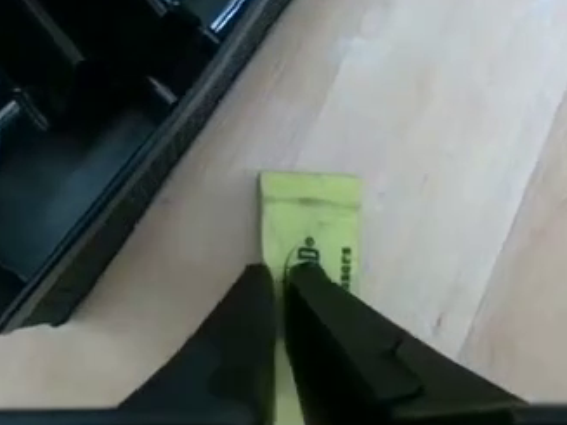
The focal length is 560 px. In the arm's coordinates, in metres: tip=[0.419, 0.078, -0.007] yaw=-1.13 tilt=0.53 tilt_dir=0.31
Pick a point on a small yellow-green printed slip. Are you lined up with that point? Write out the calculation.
Small yellow-green printed slip: pixel (311, 221)
Going straight down, the gripper lands at: (276, 282)
Error right in the image ≈ 0.004 m
Error up in the image ≈ 0.010 m
Image right, in the arm's axes = (cos(yaw), sin(yaw)) = (cos(-1.13), sin(-1.13)) = (0.427, -0.904)
Image up, in the arm's axes = (-sin(yaw), cos(yaw)) = (0.904, 0.427)
Move = error right × image right + error up × image up = 0.004 × (0.427, -0.904) + 0.010 × (0.904, 0.427) = (0.011, 0.001) m
Goal = tip + move = (0.419, 0.078) + (0.011, 0.001) = (0.430, 0.079) m
Distance to move = √(0.011² + 0.001²) = 0.011 m
Lined up (within 0.02 m)? 0.011 < 0.02, so yes
